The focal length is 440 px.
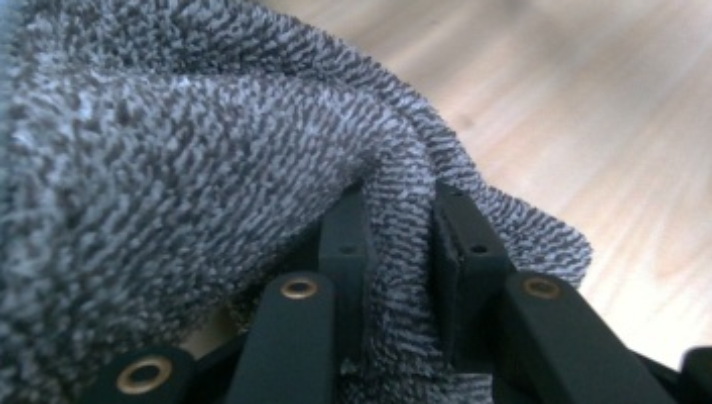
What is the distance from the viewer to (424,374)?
3.29 inches

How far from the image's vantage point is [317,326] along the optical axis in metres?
0.06

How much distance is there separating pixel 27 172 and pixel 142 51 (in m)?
0.04

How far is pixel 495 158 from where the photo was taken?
0.475ft

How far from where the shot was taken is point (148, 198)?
7.2cm

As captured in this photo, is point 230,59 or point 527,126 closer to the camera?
point 230,59

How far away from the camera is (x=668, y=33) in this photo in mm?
183

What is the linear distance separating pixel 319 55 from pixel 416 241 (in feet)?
0.15

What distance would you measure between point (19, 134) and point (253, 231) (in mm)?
40

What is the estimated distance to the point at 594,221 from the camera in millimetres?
147

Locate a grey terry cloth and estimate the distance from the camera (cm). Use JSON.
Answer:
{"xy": [174, 152], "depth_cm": 7.5}

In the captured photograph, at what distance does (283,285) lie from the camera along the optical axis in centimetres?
7.0

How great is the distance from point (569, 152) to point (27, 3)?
0.15m

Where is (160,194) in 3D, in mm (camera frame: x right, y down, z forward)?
(-33, -1, 73)

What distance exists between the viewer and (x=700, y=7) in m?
0.19

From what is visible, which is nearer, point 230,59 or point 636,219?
point 230,59

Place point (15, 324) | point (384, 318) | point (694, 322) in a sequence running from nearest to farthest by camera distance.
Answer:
1. point (15, 324)
2. point (384, 318)
3. point (694, 322)

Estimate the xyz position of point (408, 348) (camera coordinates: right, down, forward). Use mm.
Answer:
(10, 28, 84)
